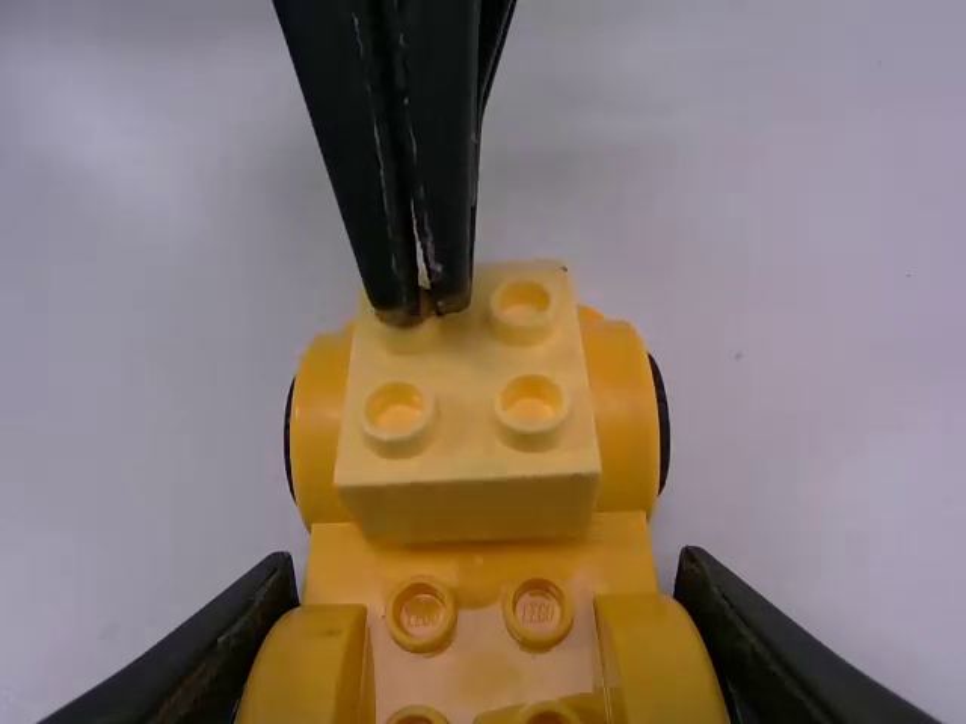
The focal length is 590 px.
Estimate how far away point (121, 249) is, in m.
0.157
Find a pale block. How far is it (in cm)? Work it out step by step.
Location: (470, 512)
Endpoints: (345, 410), (591, 398)
Size in pixels = sqrt((591 - 345)^2 + (410 - 398)^2) = 246 px
Actual size: about 3.2 cm
Depth = focal length * actual size / size in pixels = 590 * 3.2 / 246 = 7.7 cm
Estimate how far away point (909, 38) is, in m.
0.192
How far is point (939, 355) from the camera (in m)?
0.127
